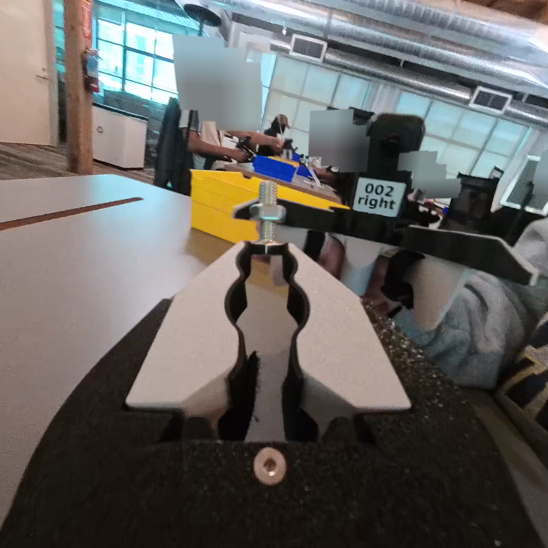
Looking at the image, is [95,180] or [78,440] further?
[95,180]

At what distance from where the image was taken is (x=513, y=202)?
71.68 inches

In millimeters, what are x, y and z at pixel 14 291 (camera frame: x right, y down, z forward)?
(-226, 15, 236)

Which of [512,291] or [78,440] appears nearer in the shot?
[78,440]

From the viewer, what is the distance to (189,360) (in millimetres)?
73

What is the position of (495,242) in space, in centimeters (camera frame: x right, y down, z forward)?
(9.4, -1.3, 12.1)

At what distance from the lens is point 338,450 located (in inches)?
2.05

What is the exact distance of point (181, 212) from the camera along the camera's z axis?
59.5 cm

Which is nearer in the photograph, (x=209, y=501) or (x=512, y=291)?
(x=209, y=501)

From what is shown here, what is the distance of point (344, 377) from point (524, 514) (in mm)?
36

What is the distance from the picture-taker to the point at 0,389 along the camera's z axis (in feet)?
0.523

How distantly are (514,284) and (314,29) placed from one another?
577.6 centimetres

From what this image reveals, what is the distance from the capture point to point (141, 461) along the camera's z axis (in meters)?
0.049

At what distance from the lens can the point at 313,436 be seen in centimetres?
19.2

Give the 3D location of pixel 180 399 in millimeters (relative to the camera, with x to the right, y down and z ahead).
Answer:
(-22, 29, 64)

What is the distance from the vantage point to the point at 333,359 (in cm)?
7.5

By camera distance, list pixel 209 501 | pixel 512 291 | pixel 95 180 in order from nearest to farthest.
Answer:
1. pixel 209 501
2. pixel 512 291
3. pixel 95 180

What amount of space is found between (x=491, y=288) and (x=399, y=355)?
313 mm

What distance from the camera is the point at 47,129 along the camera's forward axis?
4.029 meters

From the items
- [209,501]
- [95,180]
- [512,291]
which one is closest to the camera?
[209,501]

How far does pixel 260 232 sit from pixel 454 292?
0.352ft

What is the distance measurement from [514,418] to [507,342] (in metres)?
0.072
